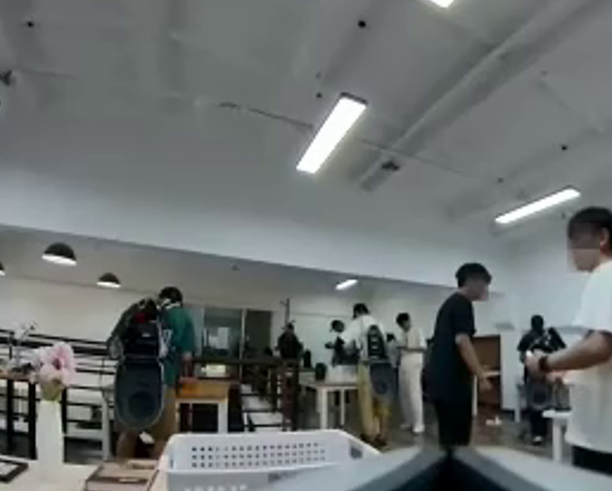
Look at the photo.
Tell me how far into the scene point 255,302 sits, measured from the camera. Report lengths in cm. Format: JSON
=> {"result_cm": 653}
In terms of depth, which comes first from the camera: point 304,15 or point 236,198? Format: JSON
=> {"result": "point 304,15"}
Along the viewing direction, how far away is point 209,32? Report lengths in cm. Format: JSON
=> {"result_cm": 311}
Can you see whether point 124,167 or point 487,29 is farther from the camera? Format: JSON
=> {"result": "point 124,167"}
Report the depth value at point 326,295. Report lengths in cm. Format: JSON
=> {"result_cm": 639}
